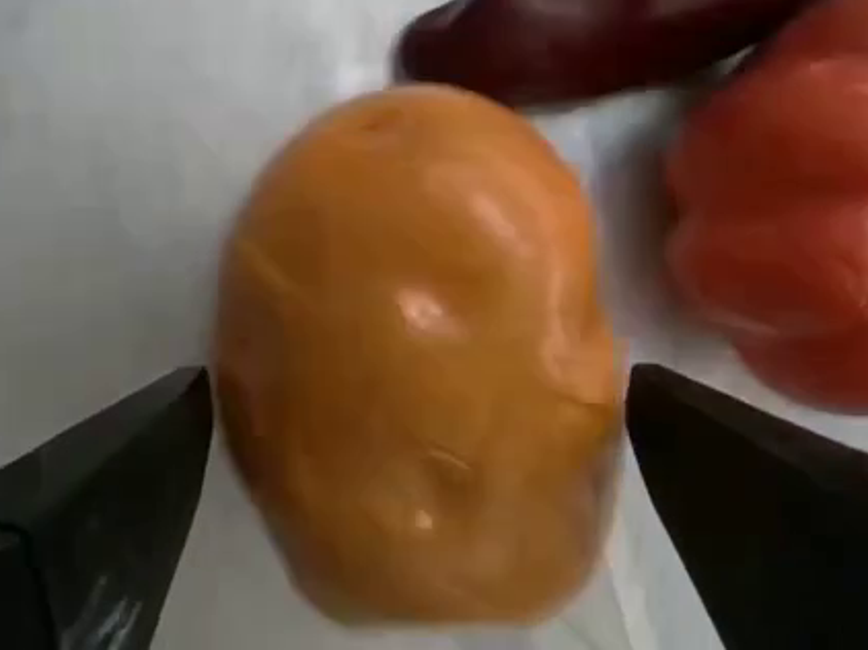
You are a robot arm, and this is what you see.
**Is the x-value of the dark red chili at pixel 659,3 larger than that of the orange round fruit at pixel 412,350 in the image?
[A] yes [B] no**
[A] yes

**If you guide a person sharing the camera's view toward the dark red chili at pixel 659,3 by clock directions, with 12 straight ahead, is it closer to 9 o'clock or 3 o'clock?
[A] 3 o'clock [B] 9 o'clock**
[A] 3 o'clock

